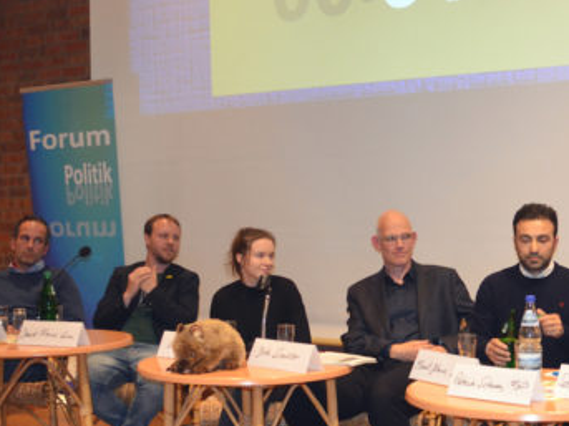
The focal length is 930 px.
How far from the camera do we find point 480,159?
14.0 feet

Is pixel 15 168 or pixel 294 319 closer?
pixel 294 319

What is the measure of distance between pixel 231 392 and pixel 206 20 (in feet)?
8.49

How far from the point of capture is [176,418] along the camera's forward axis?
10.5 feet

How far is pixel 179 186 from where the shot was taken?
5430mm

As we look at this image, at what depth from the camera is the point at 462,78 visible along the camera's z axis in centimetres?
430

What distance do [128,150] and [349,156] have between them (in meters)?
1.58

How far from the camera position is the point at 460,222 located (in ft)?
14.2

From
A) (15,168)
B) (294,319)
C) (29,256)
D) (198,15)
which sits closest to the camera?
(294,319)

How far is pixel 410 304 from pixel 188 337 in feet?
3.45

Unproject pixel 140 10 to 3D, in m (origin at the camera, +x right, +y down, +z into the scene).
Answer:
(-0.83, -1.18, 5.60)

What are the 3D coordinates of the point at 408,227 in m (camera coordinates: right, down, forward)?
(0.49, 0.06, 3.64)

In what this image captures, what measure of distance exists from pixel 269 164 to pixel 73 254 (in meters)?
1.55

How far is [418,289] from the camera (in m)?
3.62

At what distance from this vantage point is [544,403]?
2.39 metres

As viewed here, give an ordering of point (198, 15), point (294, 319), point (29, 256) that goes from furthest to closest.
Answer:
1. point (198, 15)
2. point (29, 256)
3. point (294, 319)

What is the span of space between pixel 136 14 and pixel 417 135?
2.04m

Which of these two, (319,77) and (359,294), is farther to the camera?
(319,77)

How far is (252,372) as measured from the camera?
3.03 metres

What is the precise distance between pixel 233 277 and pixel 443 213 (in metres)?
1.39

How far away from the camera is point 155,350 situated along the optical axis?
14.2 ft

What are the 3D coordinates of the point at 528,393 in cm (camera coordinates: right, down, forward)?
(63, 47, 235)

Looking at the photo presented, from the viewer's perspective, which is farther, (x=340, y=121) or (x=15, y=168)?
(x=15, y=168)
